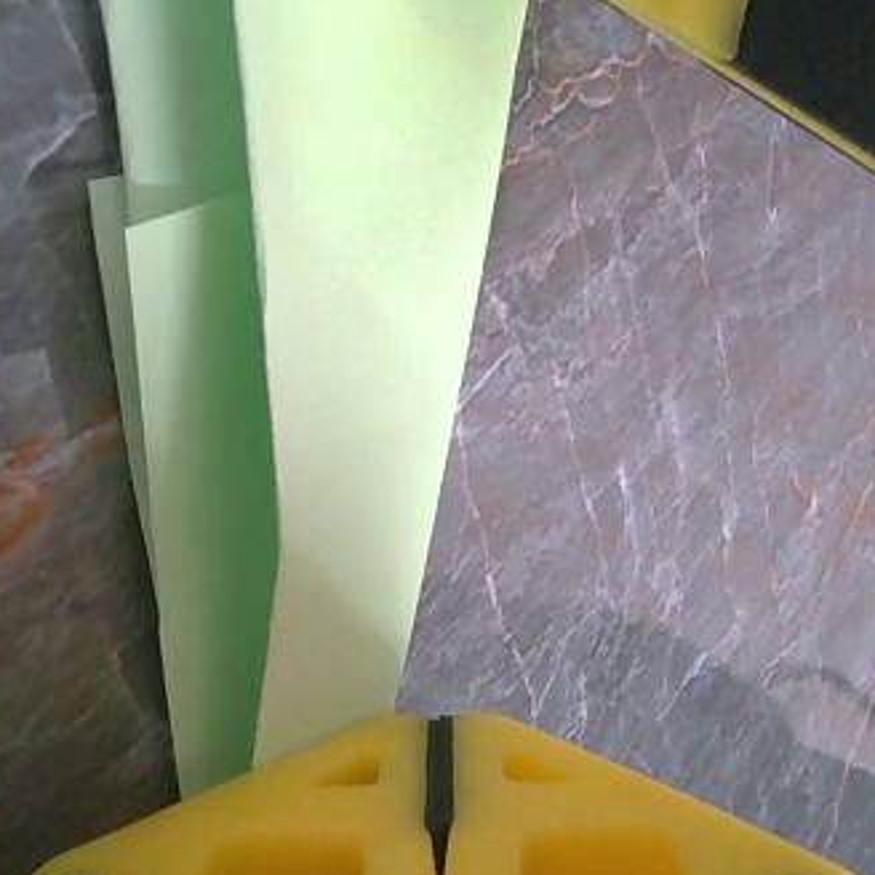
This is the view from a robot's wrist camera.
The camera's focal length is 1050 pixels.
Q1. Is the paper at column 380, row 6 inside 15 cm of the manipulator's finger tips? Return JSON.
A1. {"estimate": true}

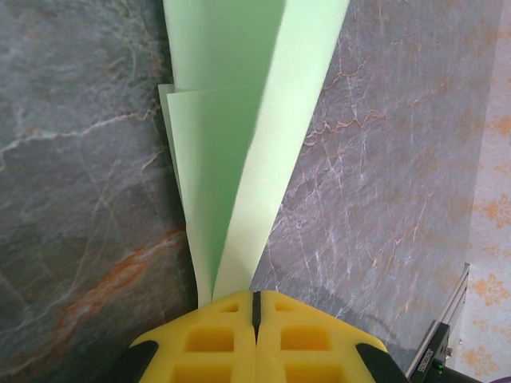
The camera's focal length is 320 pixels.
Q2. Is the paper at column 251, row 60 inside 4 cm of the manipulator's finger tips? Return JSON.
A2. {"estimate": false}

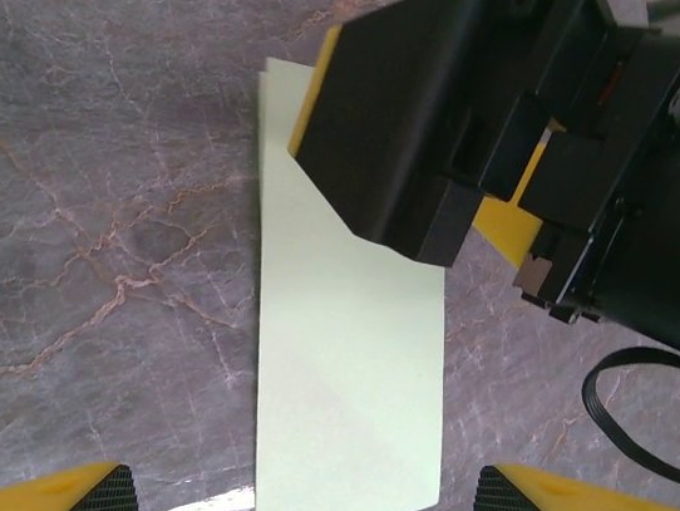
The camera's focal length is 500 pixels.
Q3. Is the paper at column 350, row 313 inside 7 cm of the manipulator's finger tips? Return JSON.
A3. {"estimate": false}

